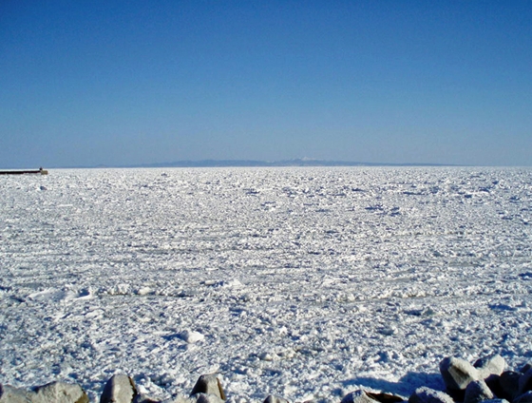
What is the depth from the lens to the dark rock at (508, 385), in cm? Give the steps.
Edges: (509, 370), (510, 401)
Real size across the line of sight ≈ 18.9 cm
Apparent size = √((510 - 509)² + (401 - 370)²) = 31 px
Focal length ≈ 430 px
Depth = focal length × real size / apparent size = 430 × 18.9 / 31 = 262.2 cm
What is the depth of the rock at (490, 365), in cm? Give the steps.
Edges: (476, 370), (506, 362)
Real size across the line of sight ≈ 20.1 cm
Apparent size = √((506 - 476)² + (370 - 362)²) = 31 px
Depth = focal length × real size / apparent size = 430 × 20.1 / 31 = 278.8 cm
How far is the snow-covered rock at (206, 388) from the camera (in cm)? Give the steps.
Edges: (190, 395), (225, 395)
Real size across the line of sight ≈ 21.1 cm
Apparent size = 225 - 190 = 35 px
Depth = focal length × real size / apparent size = 430 × 21.1 / 35 = 259.2 cm
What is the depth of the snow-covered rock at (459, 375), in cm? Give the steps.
Edges: (440, 362), (468, 384)
Real size across the line of sight ≈ 22.4 cm
Apparent size = √((468 - 440)² + (384 - 362)²) = 36 px
Depth = focal length × real size / apparent size = 430 × 22.4 / 36 = 267.6 cm
